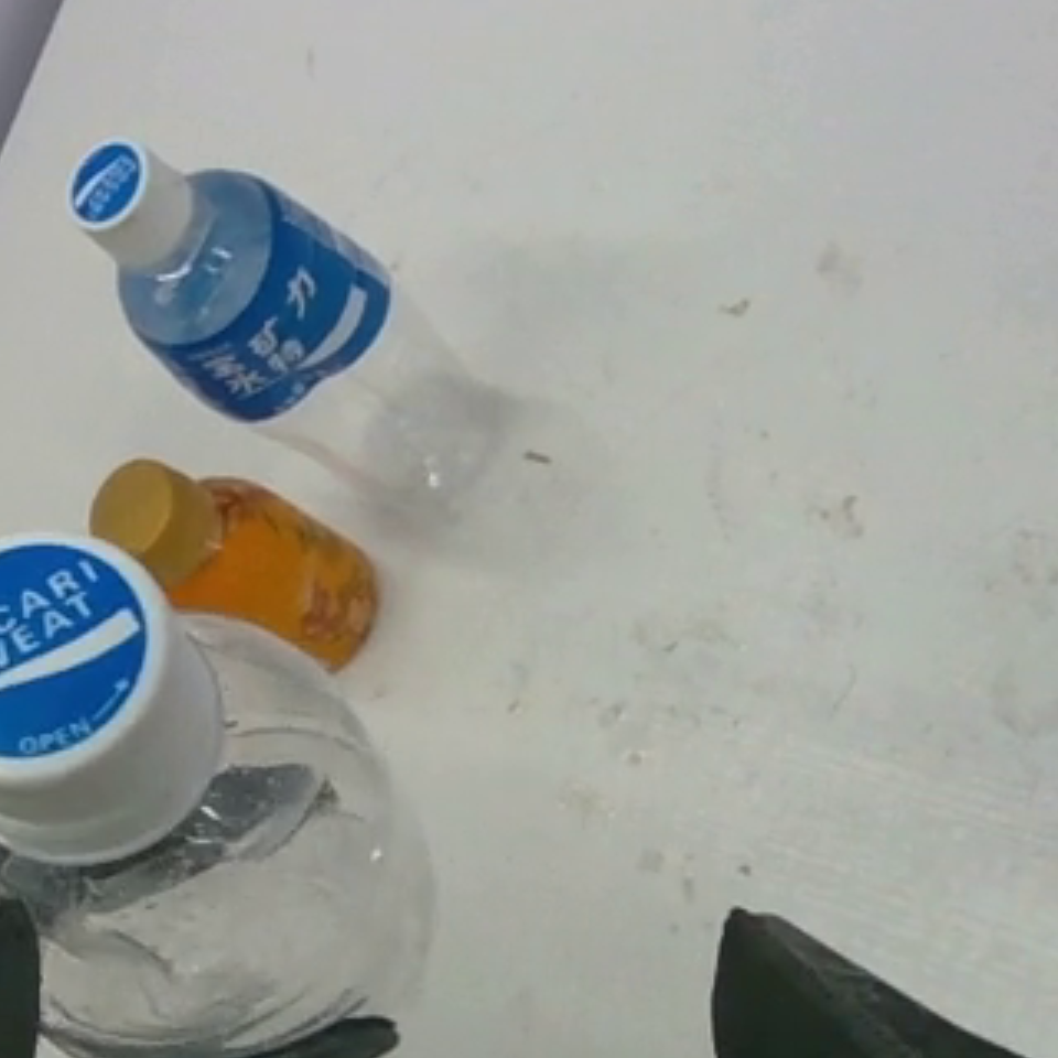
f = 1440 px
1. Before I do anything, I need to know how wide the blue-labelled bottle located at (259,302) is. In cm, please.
7.1cm
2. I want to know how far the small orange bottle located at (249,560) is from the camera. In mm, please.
526mm
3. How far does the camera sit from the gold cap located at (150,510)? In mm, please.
503mm
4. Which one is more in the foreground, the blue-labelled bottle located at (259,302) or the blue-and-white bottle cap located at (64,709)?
The blue-and-white bottle cap
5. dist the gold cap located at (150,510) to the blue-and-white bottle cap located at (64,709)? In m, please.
0.371m
